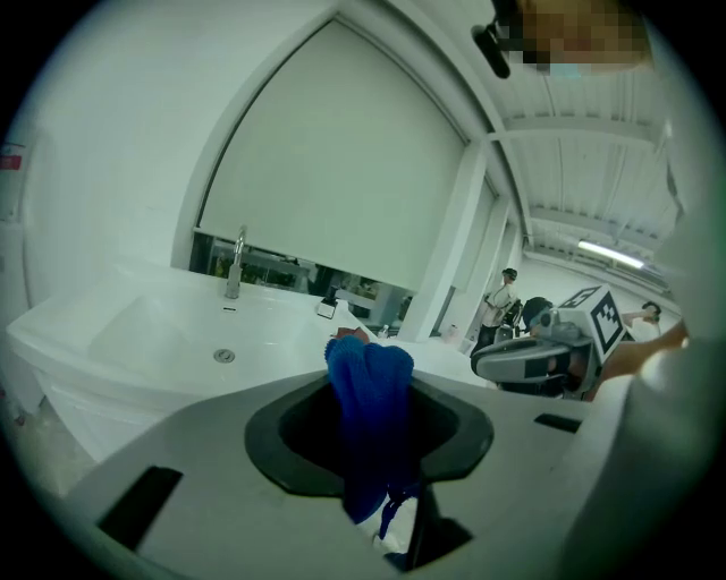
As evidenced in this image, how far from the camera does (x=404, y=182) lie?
103.5 centimetres

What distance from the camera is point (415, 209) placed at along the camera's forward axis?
3.781ft

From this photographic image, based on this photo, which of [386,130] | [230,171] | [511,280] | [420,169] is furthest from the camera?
[511,280]

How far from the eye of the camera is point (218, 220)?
0.597m

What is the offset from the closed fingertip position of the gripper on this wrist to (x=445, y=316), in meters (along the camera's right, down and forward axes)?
(1.011, 0.307, 1.948)

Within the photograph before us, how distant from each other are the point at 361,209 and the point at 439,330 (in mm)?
1808

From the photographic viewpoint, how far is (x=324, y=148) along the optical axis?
28.66 inches

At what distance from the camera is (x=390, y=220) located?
1073 mm

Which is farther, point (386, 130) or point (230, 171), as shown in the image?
point (386, 130)

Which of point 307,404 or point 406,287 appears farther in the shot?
point 406,287

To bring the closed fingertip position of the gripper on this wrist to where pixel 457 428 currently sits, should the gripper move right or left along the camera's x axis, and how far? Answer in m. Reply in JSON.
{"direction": "right", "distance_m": 0.023}

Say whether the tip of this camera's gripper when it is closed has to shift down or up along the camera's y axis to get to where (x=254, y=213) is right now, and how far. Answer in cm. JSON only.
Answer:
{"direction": "up", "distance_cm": 40.1}

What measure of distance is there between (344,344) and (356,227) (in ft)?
3.163

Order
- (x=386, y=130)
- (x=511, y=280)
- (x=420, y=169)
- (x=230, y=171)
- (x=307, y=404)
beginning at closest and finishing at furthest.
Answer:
(x=307, y=404) < (x=230, y=171) < (x=386, y=130) < (x=420, y=169) < (x=511, y=280)

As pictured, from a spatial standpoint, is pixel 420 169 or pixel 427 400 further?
pixel 420 169

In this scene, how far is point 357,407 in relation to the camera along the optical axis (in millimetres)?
72

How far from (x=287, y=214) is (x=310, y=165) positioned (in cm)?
27.4

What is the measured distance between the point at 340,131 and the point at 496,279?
2.652m

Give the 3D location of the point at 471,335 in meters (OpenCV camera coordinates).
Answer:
(1.495, 0.672, 2.153)

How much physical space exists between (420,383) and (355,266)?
3.247ft

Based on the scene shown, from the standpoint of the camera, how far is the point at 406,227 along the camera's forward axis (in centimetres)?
116.1

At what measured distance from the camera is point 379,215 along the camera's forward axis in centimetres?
102.0

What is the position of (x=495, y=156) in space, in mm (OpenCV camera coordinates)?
(1338, -1365, 1248)

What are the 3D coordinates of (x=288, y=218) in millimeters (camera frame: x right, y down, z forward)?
(-375, -346, 763)

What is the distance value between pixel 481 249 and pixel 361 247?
5.572 ft

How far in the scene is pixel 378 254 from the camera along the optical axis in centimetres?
110.4

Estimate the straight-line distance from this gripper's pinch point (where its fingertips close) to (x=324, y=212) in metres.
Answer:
0.893
